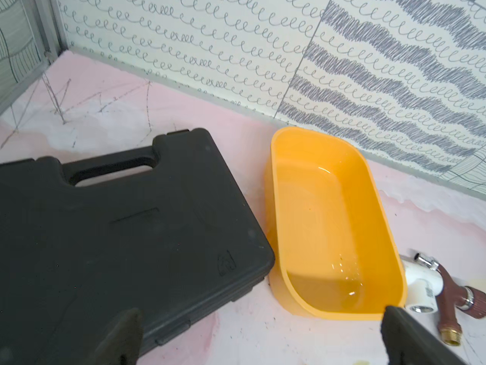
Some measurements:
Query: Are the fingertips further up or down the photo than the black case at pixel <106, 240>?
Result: The fingertips are further down in the photo.
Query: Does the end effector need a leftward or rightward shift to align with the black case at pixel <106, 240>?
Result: Left, that's it.
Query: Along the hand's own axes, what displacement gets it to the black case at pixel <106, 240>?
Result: It's 133 mm left, 57 mm down and 112 mm forward in the gripper's frame.
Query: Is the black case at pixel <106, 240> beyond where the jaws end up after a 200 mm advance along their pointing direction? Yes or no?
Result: no
